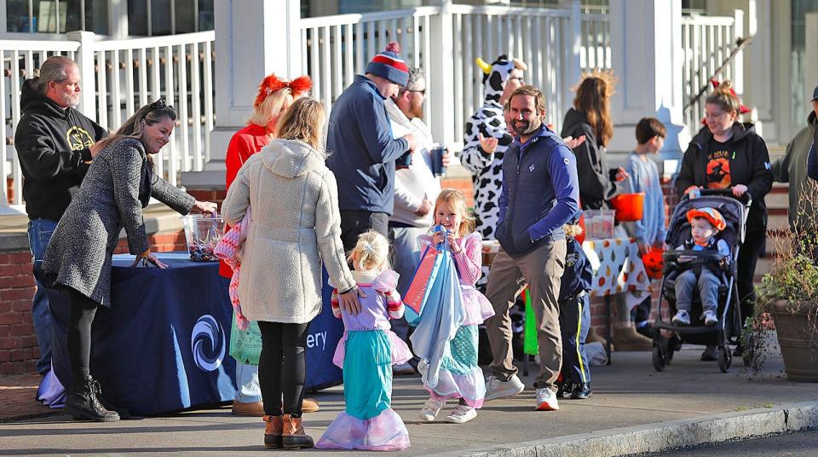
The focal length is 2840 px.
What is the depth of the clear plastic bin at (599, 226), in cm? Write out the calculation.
Edges: (584, 220), (614, 220)
Real size ≈ 23.0 cm
Size in the image = 614 − 584 = 30 px
Distance from the camera = focal length × real size / size in the image = 2840 × 23.0 / 30 = 2177.3 cm
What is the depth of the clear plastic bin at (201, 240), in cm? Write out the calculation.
Edges: (203, 214), (203, 261)
Real size ≈ 28.3 cm
Size in the image = 261 − 214 = 47 px
Distance from the camera = focal length × real size / size in the image = 2840 × 28.3 / 47 = 1710.0 cm
